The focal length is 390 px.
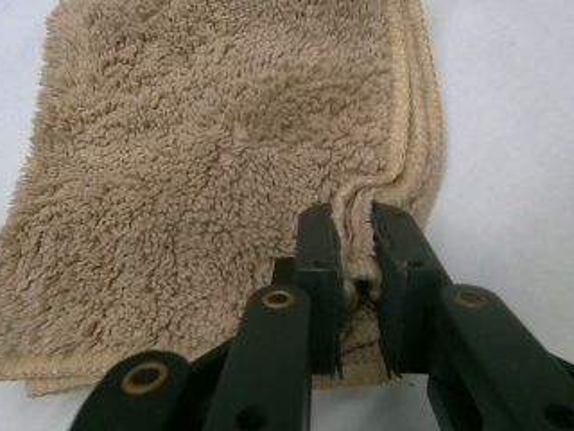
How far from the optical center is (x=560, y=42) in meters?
0.124

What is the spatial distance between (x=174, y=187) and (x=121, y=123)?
33mm

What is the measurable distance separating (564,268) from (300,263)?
0.260 ft

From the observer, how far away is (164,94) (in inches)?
4.83

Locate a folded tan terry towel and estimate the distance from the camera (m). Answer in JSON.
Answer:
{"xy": [201, 153], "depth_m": 0.108}

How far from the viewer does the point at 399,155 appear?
0.325 feet

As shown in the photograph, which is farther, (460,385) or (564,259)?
(564,259)

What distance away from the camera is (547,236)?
0.106 m

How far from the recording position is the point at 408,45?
0.390 feet

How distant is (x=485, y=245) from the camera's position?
109 millimetres

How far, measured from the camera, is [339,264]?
0.263 ft

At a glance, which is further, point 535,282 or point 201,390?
point 535,282

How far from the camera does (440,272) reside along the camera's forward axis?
7.0 centimetres

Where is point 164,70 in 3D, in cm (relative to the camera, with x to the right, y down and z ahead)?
(-3.9, -4.6, 12.6)

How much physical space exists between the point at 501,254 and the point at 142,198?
10.0 cm

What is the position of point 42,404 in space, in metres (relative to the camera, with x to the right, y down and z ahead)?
(-0.072, 0.056, 0.119)
